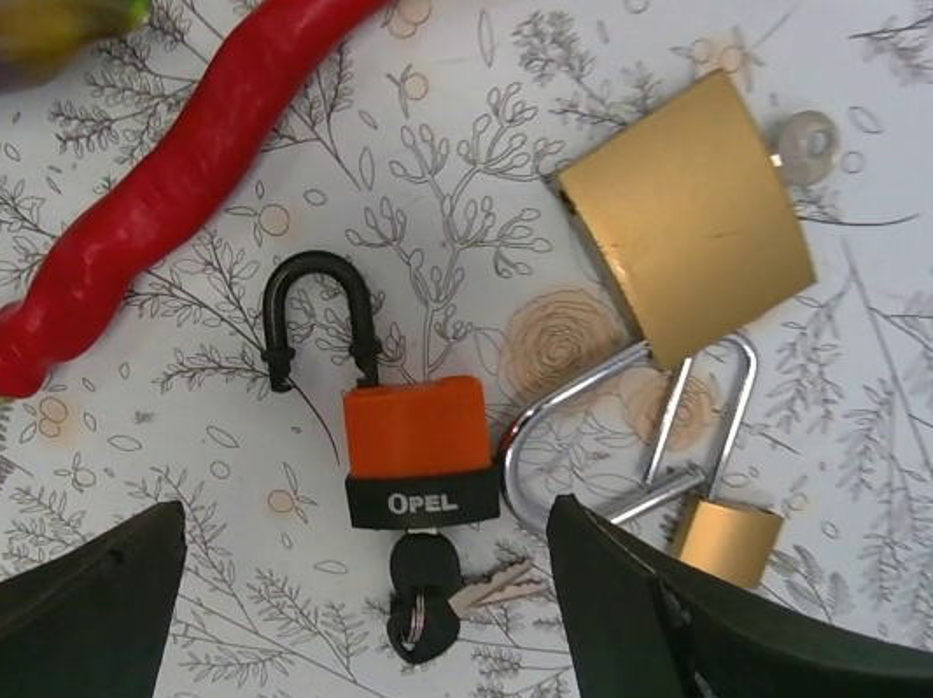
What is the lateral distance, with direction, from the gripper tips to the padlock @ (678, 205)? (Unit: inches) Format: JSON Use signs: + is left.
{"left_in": -3.3}
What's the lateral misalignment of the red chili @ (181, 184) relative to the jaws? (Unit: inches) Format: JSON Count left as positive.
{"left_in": 2.0}
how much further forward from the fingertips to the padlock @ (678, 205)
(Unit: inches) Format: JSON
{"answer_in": 3.3}
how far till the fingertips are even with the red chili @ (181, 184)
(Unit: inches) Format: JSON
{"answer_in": 3.4}
